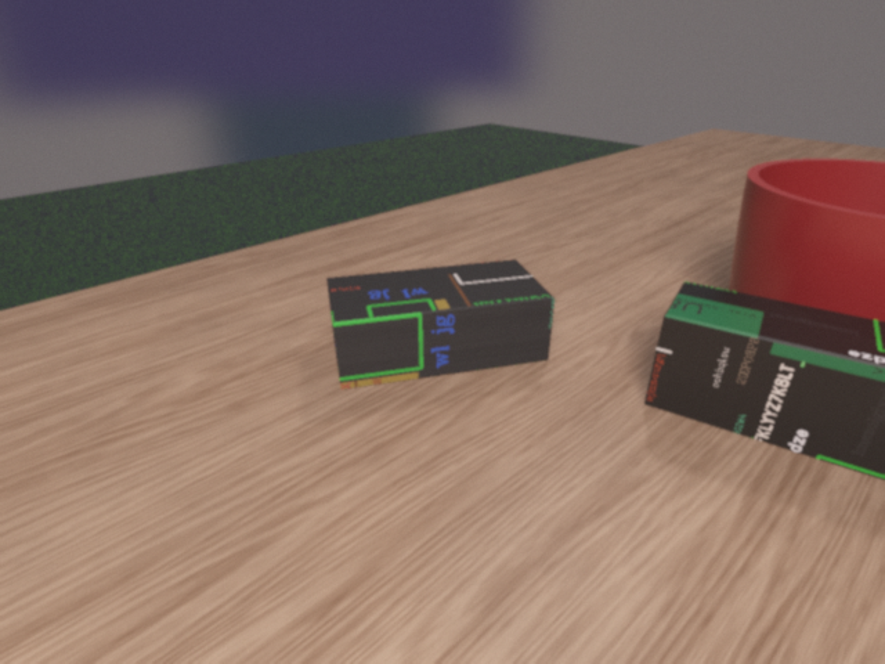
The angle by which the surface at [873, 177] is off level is 87 deg.
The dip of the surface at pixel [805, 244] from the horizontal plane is 85 deg.
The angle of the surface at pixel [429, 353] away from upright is 0 deg.
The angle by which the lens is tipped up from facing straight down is 61 deg.
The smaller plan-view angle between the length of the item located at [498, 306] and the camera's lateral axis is 14 deg.
